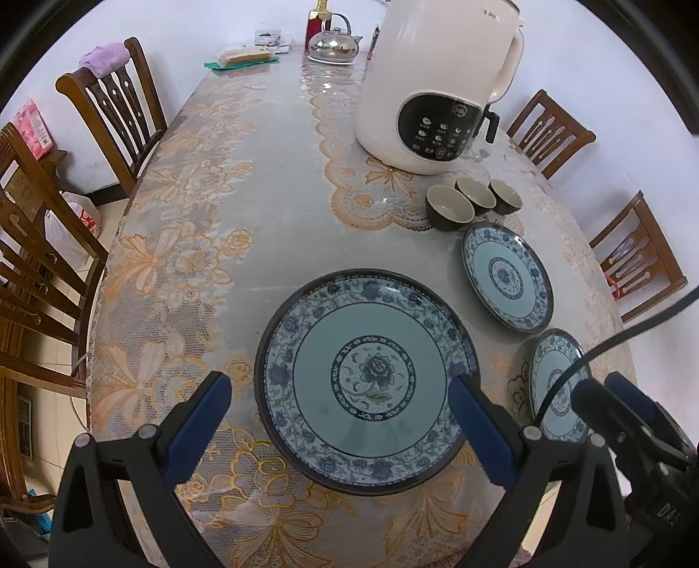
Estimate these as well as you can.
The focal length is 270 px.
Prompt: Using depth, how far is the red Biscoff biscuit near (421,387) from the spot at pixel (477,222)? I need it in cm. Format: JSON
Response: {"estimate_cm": null}

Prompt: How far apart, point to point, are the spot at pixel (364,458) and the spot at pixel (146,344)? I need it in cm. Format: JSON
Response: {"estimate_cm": 19.8}

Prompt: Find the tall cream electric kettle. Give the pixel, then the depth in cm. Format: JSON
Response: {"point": [437, 83], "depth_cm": 20.1}

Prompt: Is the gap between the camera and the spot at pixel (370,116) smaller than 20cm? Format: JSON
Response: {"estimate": false}

